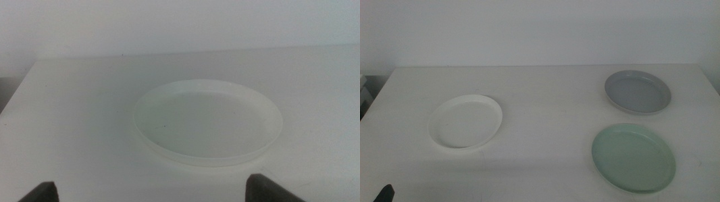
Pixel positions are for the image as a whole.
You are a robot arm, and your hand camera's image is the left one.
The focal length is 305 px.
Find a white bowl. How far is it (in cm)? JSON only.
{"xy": [208, 121], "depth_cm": 40.7}
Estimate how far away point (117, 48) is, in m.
0.622
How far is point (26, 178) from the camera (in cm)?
33.4
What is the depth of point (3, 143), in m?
0.389
